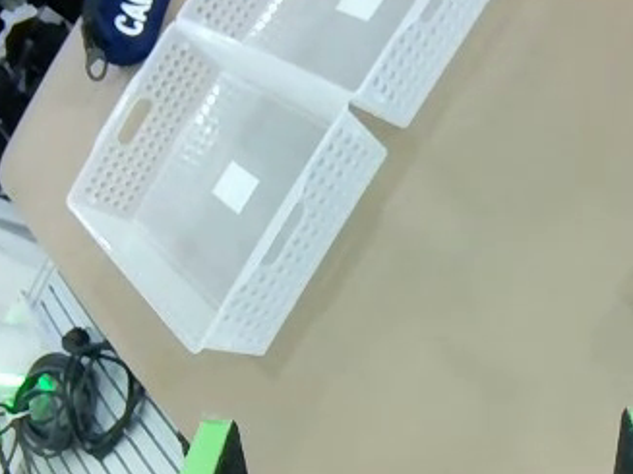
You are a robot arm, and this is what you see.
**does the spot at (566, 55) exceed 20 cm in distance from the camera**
yes

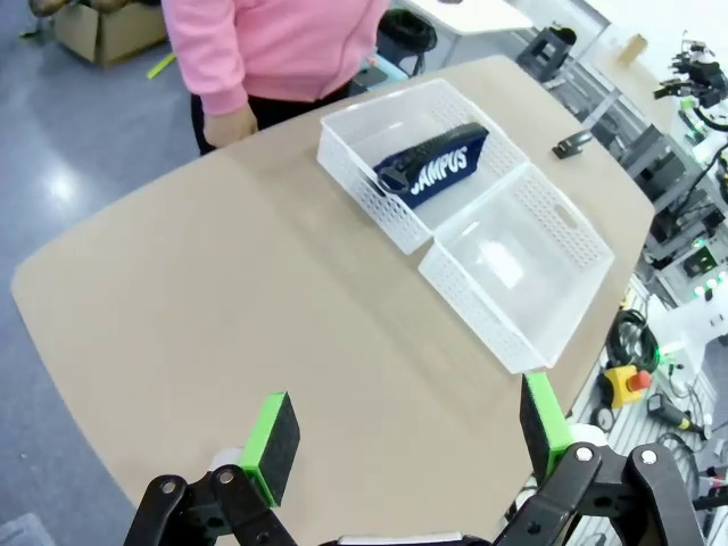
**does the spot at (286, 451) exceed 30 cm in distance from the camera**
no

